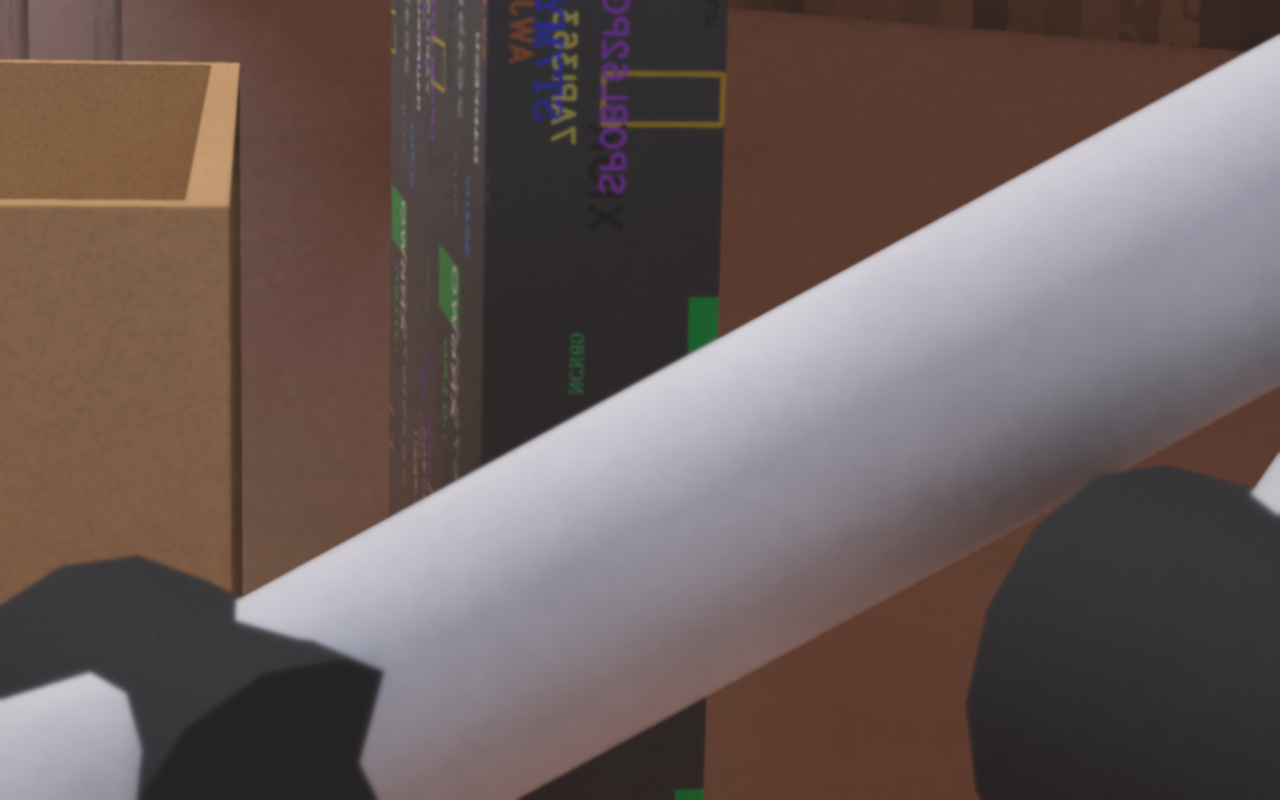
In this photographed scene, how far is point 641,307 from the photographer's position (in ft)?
1.85

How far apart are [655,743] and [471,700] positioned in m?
0.23

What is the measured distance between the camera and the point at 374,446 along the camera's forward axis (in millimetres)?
1275

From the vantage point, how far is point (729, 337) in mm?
376

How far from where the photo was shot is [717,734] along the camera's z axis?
876 millimetres

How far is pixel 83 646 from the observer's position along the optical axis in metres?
0.37

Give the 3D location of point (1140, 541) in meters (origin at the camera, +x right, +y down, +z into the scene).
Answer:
(0.062, 0.018, 0.333)

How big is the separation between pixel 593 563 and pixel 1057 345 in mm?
68

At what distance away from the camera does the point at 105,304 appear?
0.47 meters

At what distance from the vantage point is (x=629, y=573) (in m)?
0.36

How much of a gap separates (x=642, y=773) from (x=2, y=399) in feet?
0.59

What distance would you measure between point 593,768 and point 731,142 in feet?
6.71

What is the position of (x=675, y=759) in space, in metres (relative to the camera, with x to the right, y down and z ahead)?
(0.008, 0.079, 0.588)

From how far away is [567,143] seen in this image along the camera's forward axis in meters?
0.56

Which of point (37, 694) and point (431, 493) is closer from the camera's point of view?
point (37, 694)

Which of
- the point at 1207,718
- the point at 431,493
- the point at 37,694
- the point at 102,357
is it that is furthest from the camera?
the point at 431,493

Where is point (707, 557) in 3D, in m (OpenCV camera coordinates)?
(0.009, 0.021, 0.357)

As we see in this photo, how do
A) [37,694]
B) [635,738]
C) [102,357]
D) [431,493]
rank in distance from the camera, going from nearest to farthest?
[37,694]
[102,357]
[635,738]
[431,493]

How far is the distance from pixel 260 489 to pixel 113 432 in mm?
714

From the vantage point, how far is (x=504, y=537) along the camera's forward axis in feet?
1.18

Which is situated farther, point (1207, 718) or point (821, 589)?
point (821, 589)

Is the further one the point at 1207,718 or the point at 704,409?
the point at 704,409

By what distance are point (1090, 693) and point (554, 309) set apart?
0.828ft
